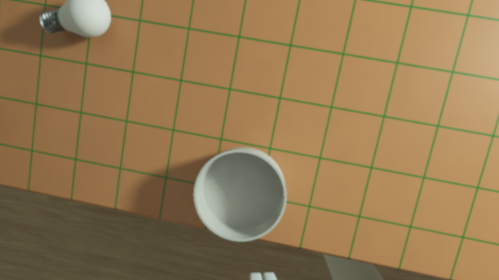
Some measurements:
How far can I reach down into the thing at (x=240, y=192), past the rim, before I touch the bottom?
Around 1.0 inches
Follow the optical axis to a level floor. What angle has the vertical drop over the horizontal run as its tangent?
Around 85 degrees
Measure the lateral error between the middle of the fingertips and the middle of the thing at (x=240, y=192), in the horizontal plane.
Around 0.7 inches
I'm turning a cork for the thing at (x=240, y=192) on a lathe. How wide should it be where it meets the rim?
Around 2.3 inches
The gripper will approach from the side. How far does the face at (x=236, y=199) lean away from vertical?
Around 90 degrees
